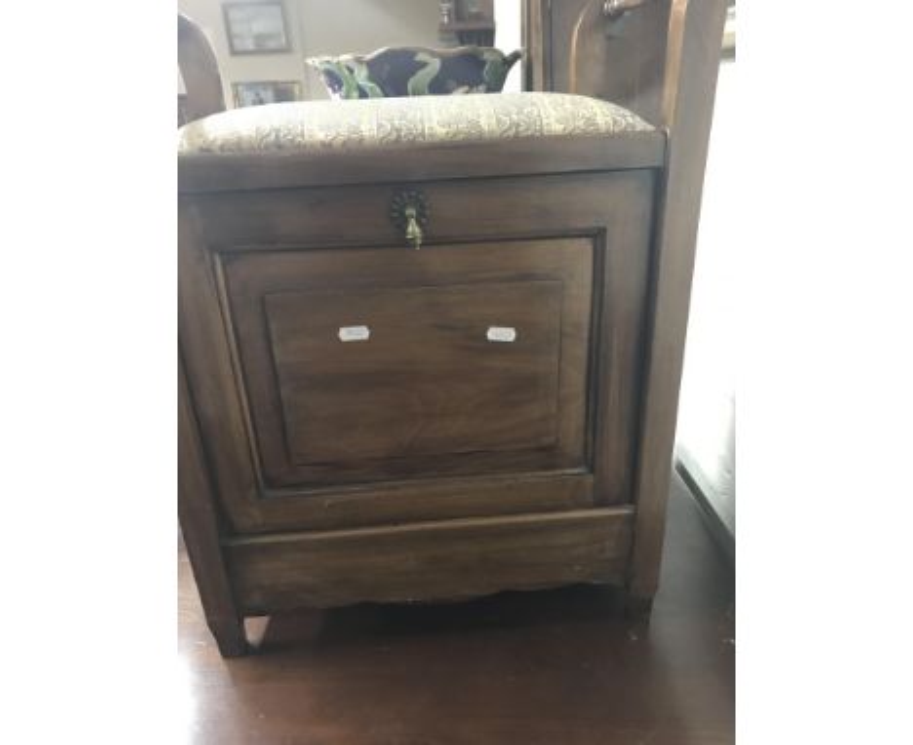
Query: How much does the upholstered seat near column 402, row 121 measure along its longest side?
Result: approximately 43.1cm
Query: How far away does the wooden cabinet near column 414, row 367 sit from the point where this was shot?
Result: approximately 82.6cm
Query: Please, the length of the wooden moulding trim near column 420, row 162?
Result: approximately 44.5cm
Query: Estimate the distance that separates the wooden cabinet near column 414, row 367 and the upholstered seat near column 402, row 121.
Result: approximately 24.1cm
